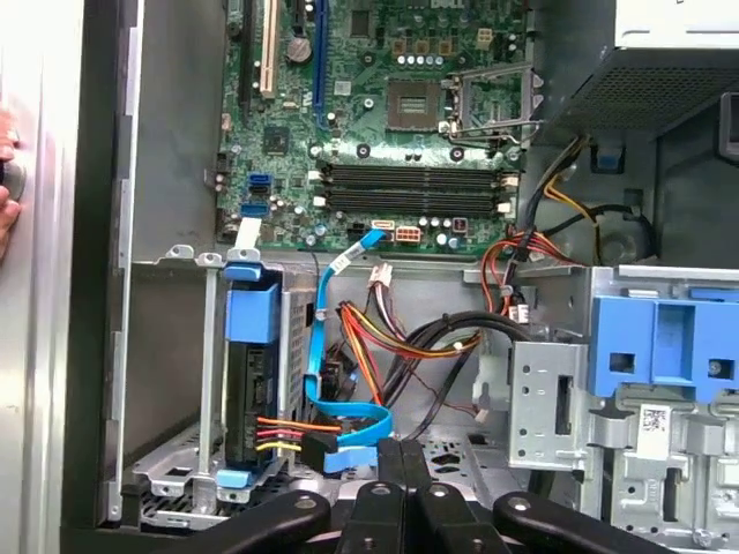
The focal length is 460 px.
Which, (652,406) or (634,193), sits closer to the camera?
(652,406)

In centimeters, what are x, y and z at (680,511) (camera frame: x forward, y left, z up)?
(21.8, -15.0, -11.0)

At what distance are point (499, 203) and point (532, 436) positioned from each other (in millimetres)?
183

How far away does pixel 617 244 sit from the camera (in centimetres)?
36.0

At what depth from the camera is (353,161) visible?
36.9 centimetres

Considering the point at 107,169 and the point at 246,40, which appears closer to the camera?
the point at 107,169

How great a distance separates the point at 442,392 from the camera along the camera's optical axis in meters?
0.368

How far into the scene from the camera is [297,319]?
271mm

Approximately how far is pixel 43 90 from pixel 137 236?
0.247m

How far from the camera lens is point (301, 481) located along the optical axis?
0.865ft

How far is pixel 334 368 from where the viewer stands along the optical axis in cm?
35.4

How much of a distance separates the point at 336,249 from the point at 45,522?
0.363m

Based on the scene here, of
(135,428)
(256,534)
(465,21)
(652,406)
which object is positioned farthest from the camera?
(465,21)

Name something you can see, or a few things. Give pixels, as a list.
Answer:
- blue flat data cable [361, 410]

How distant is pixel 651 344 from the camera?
0.203 metres

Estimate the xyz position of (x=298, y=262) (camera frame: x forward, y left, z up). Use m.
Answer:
(0.378, 0.059, 0.017)

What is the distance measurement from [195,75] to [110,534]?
0.990 ft

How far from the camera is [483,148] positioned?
35.9cm
